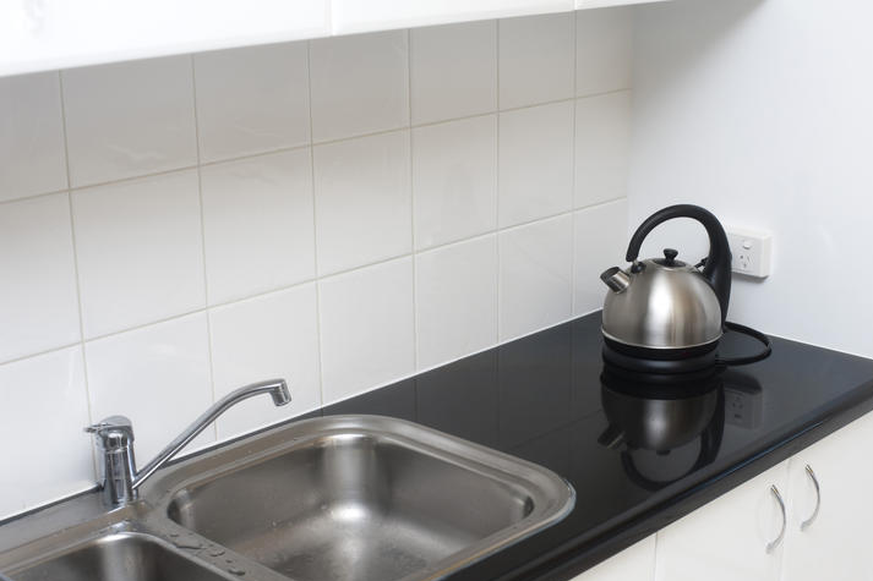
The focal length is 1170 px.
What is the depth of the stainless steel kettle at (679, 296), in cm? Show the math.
Endpoints: (686, 204), (686, 375)
Real size ≈ 29.7 cm
Size in pixels = 375 - 204 = 171 px
Depth = focal length × real size / size in pixels = 1170 × 29.7 / 171 = 203.2 cm
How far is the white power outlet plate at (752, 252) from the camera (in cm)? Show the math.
Endpoints: (749, 228), (749, 277)
Real size ≈ 9.4 cm
Size in pixels = 277 - 228 = 49 px
Depth = focal length × real size / size in pixels = 1170 × 9.4 / 49 = 224.4 cm
